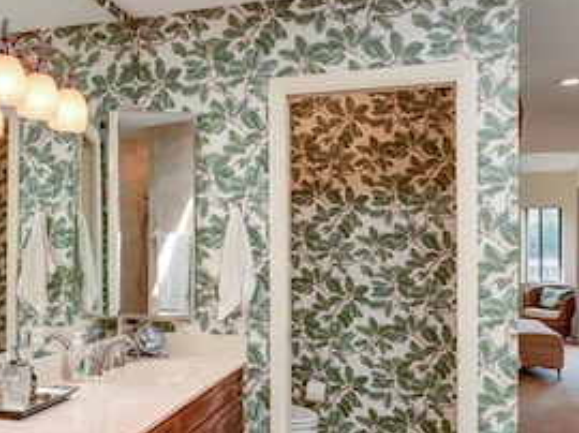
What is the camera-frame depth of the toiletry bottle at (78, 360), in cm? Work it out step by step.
Opposite edges: (78, 336), (79, 380)
Actual span across the line of sight ≈ 18.7 cm
Apparent span = sqrt((79 - 78)^2 + (380 - 336)^2) = 44 px
Focal length ≈ 620 px
Depth = focal length * actual span / apparent span = 620 * 18.7 / 44 = 263.5 cm
